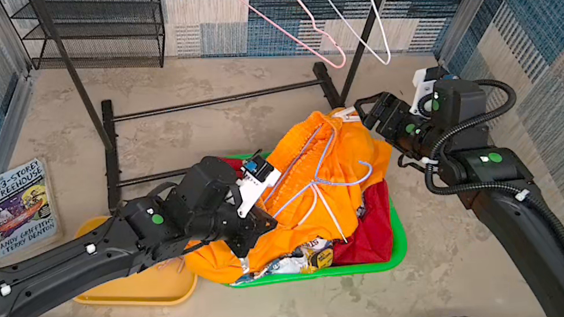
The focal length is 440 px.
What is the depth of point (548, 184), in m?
0.890
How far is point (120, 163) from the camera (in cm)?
102.5
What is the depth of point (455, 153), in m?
0.573
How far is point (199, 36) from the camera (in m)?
1.216
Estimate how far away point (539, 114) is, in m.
0.910
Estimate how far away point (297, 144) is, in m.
0.866
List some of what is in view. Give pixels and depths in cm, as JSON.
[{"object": "white blue patterned shorts", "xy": [318, 252], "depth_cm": 79.7}, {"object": "red shorts", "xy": [368, 236], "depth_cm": 83.3}, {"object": "green plastic basket", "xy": [338, 269], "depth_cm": 80.6}, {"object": "colourful book", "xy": [22, 214], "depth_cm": 92.1}, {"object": "black clothes rack", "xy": [107, 136], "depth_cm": 98.8}]
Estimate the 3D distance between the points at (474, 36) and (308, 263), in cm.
77.0
